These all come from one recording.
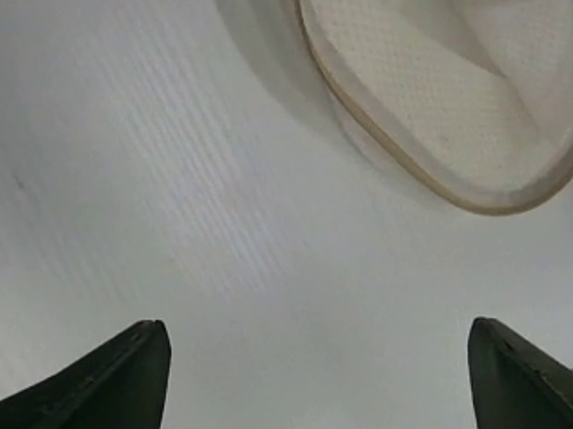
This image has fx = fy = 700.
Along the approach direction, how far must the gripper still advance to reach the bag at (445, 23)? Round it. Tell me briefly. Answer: Still 24 cm.
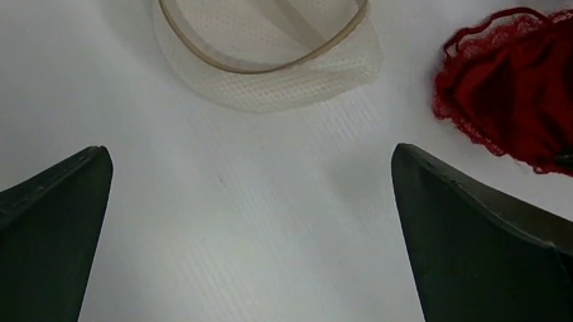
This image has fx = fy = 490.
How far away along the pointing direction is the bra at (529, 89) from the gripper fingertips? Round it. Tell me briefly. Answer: Something like 19 cm.
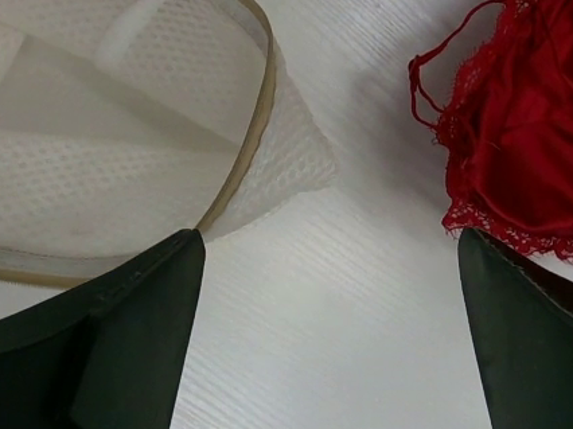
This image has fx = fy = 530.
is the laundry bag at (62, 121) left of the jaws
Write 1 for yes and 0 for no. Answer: 1
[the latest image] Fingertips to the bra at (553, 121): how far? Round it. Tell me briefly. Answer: Around 19 cm, I'd say.
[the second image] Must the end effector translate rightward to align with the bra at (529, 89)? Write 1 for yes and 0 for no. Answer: 1
